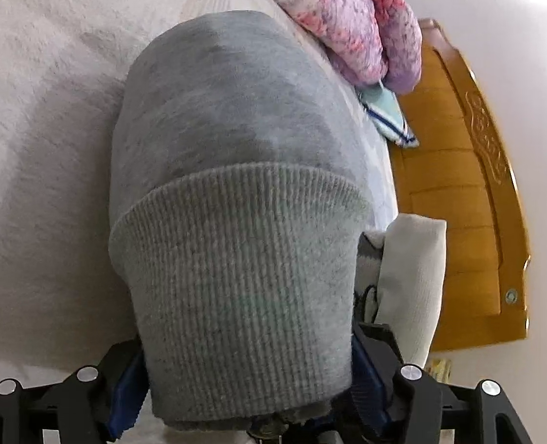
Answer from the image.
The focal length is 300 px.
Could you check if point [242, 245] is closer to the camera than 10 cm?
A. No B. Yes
B.
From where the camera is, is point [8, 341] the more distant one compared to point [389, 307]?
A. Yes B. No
B.
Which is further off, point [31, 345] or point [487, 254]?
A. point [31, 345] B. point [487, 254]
B.
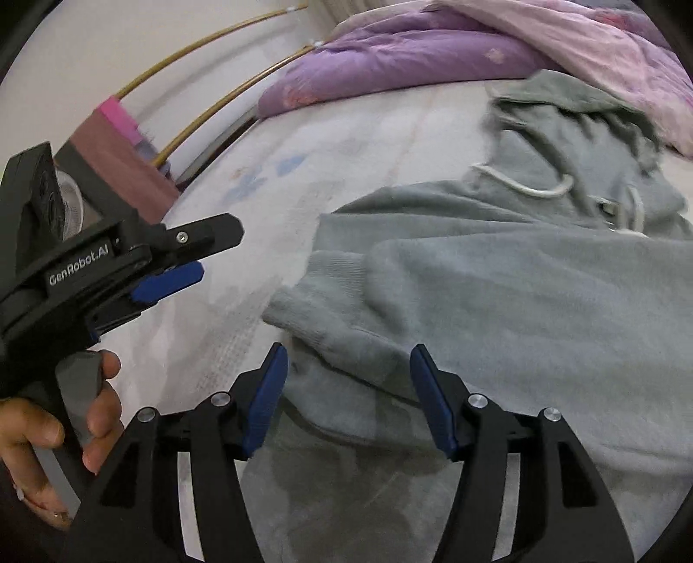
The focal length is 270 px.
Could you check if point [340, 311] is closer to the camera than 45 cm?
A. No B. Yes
B.
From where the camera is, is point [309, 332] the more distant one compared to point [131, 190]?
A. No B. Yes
A.
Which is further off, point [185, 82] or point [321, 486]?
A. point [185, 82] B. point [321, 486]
A.
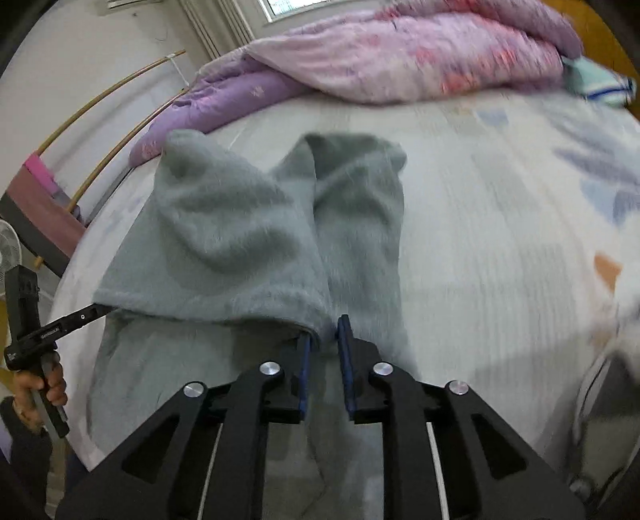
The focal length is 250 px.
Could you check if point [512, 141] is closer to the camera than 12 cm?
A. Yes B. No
B.
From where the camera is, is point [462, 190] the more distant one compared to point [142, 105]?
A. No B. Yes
A.
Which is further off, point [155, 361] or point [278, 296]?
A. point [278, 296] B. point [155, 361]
B.
